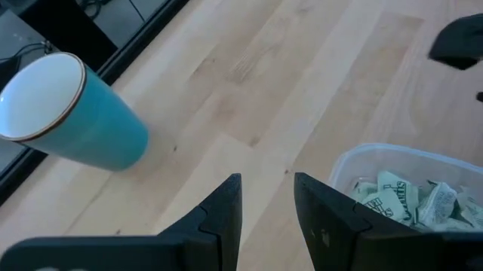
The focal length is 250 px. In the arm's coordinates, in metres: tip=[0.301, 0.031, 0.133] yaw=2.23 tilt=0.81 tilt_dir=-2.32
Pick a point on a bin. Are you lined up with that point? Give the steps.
Bin: pixel (399, 187)
Spot straight below the gripper: (279, 222)
Error right in the picture ~ 0.112 m
Error up in the picture ~ 0.025 m
Picture right, in the arm's axes = (cos(yaw), sin(yaw)) = (cos(2.23), sin(2.23)) = (-0.612, 0.790)
Picture up, in the arm's axes = (-sin(yaw), cos(yaw)) = (-0.790, -0.612)
Move = error right * picture right + error up * picture up = 0.112 * (-0.612, 0.790) + 0.025 * (-0.790, -0.612) = (-0.088, 0.073) m
Goal = tip + move = (0.301, 0.031) + (-0.088, 0.073) = (0.213, 0.104) m
Length of the move = sqrt((-0.088)**2 + 0.073**2) = 0.114 m
Lined up (within 0.02 m)? 0.114 >= 0.02, so no
